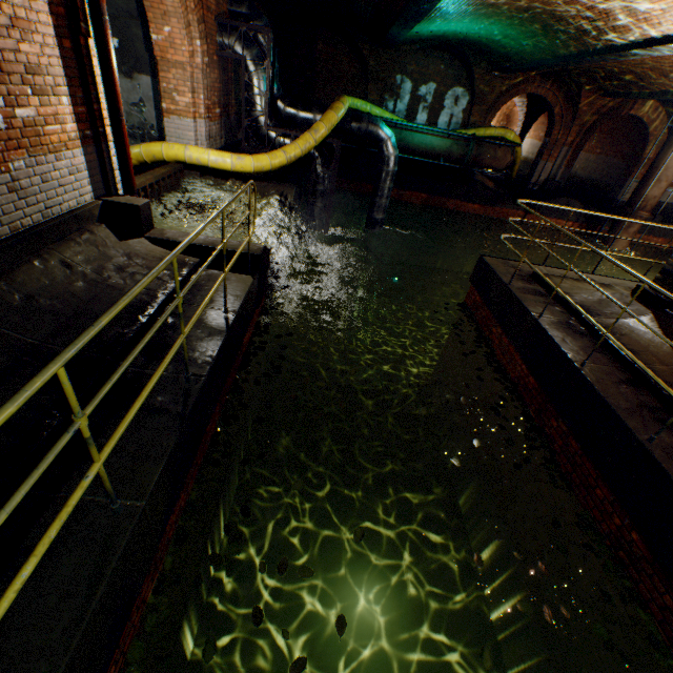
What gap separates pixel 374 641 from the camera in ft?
19.1

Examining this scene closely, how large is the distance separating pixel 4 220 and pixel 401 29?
11.4 meters

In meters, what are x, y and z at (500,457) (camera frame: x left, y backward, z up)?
(-2.98, -6.14, -2.21)

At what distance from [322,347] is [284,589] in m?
7.43

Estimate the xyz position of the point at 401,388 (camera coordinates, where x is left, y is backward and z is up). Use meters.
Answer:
(-2.05, -10.66, -1.65)

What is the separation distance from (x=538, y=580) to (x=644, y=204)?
55.7 feet

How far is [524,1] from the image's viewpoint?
24.2 feet

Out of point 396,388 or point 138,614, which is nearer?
point 138,614

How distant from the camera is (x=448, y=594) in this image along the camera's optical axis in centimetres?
623

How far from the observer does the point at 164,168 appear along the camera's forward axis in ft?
24.2

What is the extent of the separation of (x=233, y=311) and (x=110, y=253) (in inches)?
72.2

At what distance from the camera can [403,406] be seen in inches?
396

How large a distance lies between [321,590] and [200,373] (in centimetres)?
541

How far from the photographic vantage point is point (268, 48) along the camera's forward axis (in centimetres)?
822

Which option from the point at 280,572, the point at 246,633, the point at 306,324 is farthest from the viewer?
the point at 306,324

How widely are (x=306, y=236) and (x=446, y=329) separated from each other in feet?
25.7

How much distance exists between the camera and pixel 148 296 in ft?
13.4

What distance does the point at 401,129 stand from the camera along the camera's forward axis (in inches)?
519

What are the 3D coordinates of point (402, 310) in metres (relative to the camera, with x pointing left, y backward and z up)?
(-3.16, -16.16, 1.24)

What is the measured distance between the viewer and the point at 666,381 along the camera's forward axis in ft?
14.7

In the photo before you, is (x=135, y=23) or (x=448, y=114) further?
(x=448, y=114)

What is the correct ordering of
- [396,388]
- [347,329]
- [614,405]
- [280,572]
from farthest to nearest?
[347,329] → [396,388] → [614,405] → [280,572]

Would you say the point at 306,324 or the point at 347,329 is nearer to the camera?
the point at 306,324
